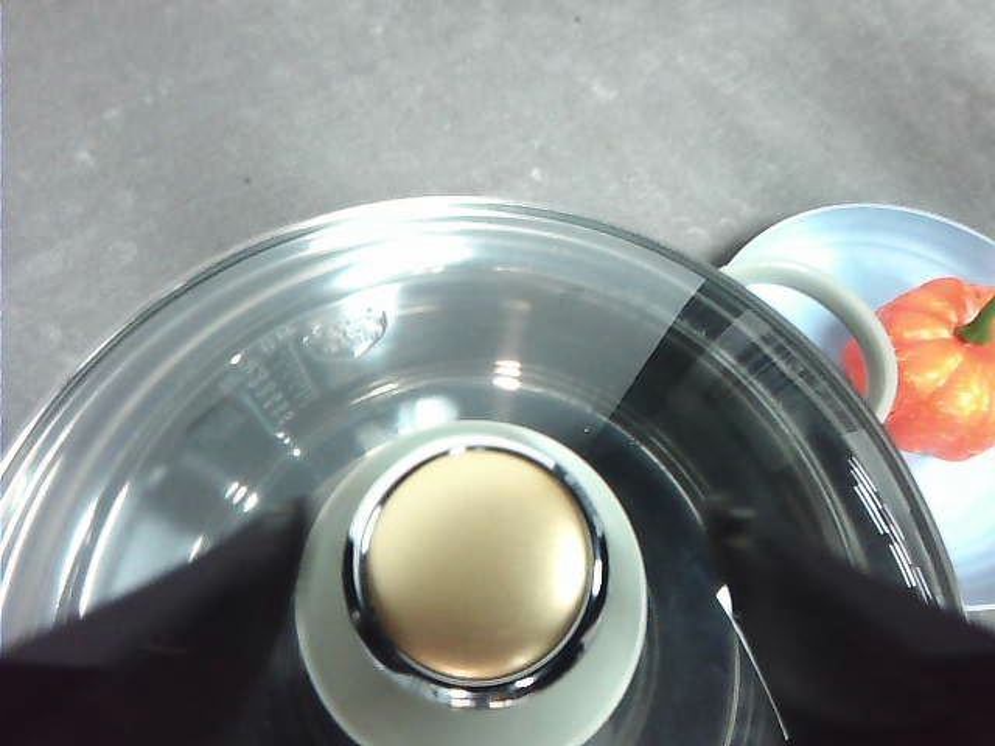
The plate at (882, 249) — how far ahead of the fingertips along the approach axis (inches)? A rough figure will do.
approx. 10 inches
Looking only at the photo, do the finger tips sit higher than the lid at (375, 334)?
nope
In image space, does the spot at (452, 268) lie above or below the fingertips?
above
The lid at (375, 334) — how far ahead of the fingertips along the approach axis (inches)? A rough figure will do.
approx. 4 inches
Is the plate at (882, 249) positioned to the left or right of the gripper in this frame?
right
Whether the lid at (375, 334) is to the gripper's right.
nope
